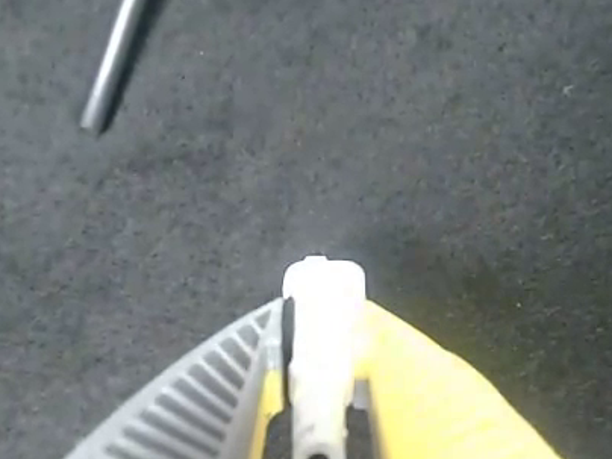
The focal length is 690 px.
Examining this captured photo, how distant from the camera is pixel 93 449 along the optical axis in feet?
0.298

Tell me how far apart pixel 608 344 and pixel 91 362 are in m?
0.119

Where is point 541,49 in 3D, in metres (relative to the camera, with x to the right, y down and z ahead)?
(0.049, -0.038, 0.142)

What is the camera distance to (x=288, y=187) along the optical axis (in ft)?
0.487

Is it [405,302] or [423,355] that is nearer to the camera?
[423,355]

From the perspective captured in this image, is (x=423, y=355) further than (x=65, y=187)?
No

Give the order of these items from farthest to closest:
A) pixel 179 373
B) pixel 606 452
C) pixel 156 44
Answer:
1. pixel 606 452
2. pixel 156 44
3. pixel 179 373

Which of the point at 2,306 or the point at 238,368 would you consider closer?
the point at 238,368

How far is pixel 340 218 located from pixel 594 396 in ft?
0.248

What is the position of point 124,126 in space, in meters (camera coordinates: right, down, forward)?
(-0.038, -0.021, 0.145)

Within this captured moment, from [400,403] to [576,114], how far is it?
0.079 m

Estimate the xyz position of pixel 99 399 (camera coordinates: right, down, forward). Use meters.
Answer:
(-0.047, 0.039, 0.161)

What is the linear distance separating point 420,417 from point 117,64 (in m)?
0.091

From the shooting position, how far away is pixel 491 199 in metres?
0.150

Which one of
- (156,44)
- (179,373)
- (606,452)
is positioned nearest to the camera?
(179,373)

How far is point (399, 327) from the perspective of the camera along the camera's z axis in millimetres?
124

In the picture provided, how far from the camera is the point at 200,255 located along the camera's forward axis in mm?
152

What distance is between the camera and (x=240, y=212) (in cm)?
15.0

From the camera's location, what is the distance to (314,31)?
140 millimetres

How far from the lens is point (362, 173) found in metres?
0.148

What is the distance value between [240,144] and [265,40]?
0.073ft

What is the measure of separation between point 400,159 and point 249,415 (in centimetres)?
6.8

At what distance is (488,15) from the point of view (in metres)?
0.140
